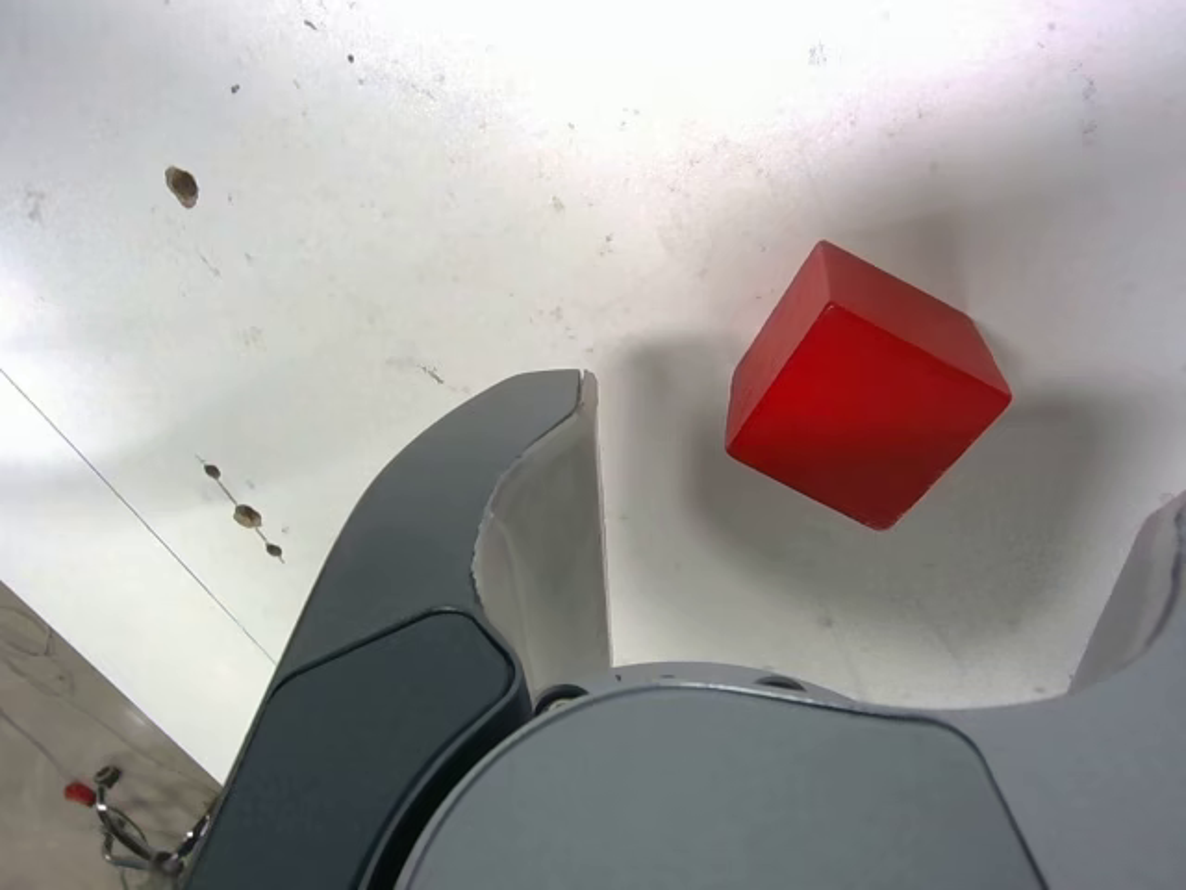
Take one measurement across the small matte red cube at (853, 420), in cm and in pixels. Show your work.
Real span ≈ 5.4 cm
Endpoints: (812, 498), (923, 291)
Span in pixels = √((923 - 812)² + (498 - 291)²) = 235 px
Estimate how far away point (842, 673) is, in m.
0.24
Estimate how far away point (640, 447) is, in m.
0.21
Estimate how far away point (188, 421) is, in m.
0.24
